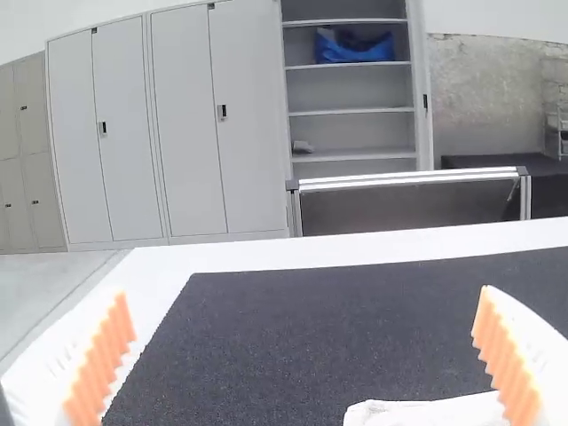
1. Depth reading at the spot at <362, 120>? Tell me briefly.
Roughly 3.72 meters.
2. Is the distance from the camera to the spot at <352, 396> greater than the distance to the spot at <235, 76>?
no
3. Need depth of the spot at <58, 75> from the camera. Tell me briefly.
Roughly 3.30 meters from the viewpoint.
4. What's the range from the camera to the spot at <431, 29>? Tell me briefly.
3.62 meters.
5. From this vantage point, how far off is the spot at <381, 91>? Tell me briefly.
3.61 meters from the camera.
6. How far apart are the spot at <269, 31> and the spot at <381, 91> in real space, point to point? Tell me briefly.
Estimated: 0.98 meters.
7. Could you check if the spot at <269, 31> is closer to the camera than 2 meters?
no
